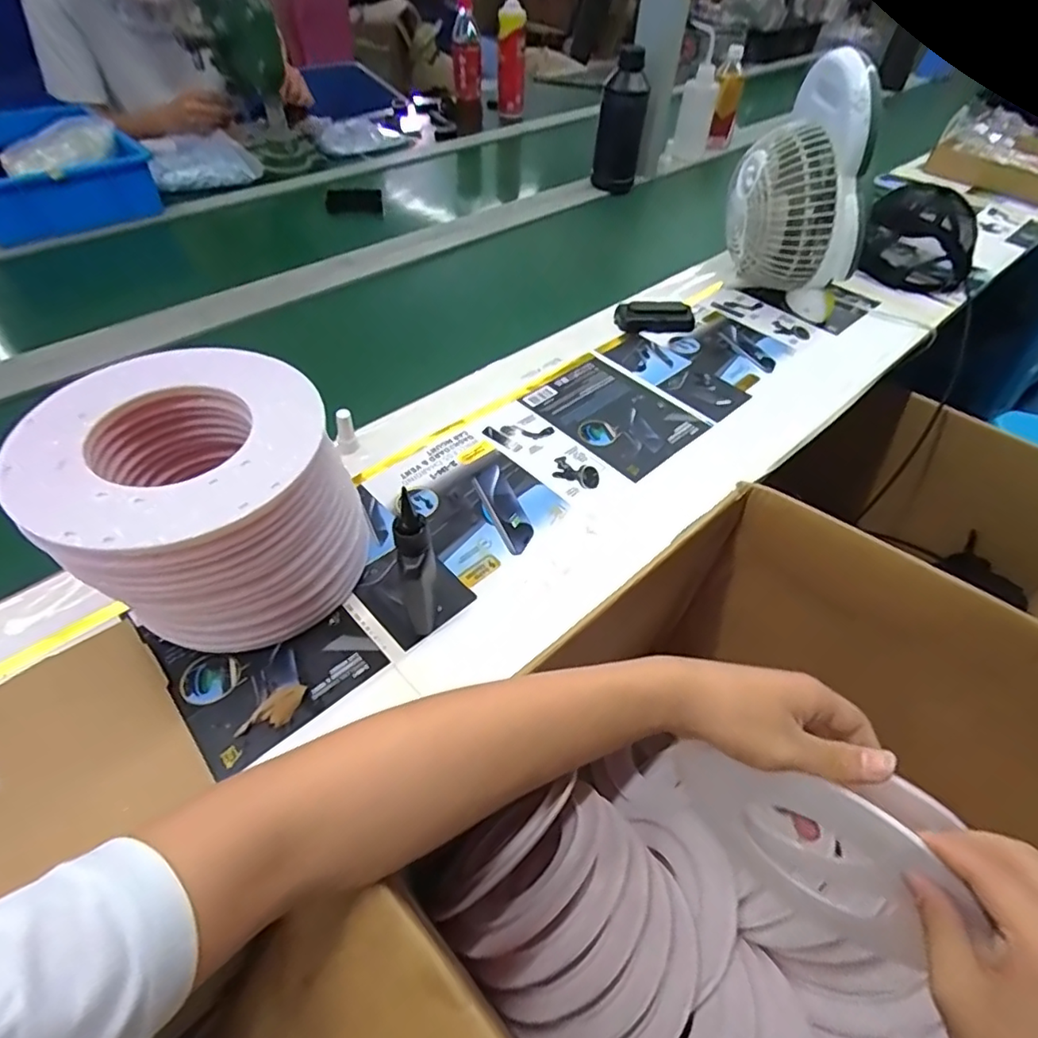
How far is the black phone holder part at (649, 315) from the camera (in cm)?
82.6
